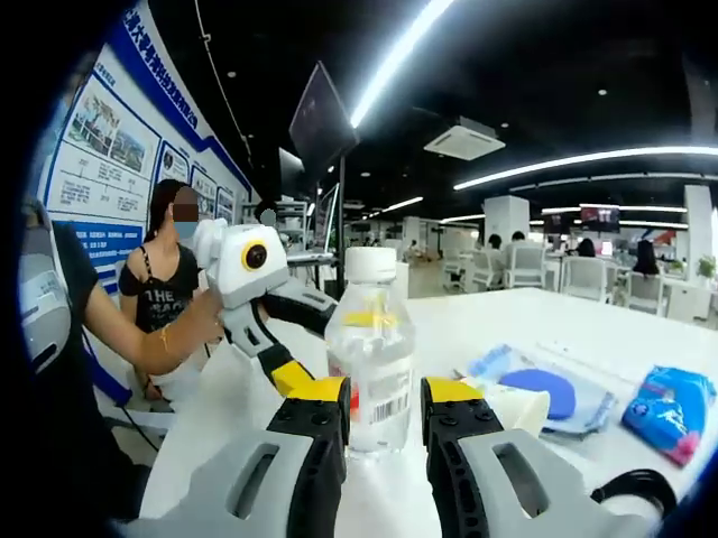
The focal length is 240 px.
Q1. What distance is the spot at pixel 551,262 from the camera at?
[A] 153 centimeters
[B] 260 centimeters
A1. [B] 260 centimeters

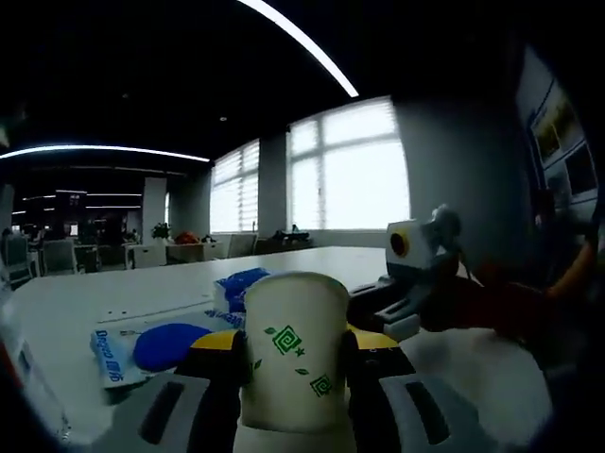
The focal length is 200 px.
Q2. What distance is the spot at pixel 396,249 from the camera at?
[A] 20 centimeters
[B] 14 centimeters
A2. [A] 20 centimeters

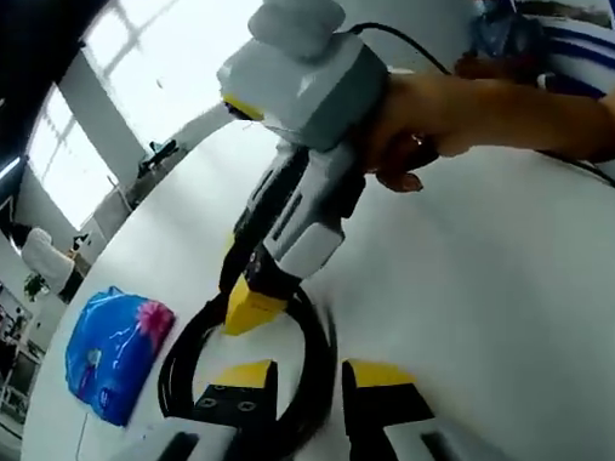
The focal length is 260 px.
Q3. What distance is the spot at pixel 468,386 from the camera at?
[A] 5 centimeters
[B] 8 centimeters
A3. [B] 8 centimeters

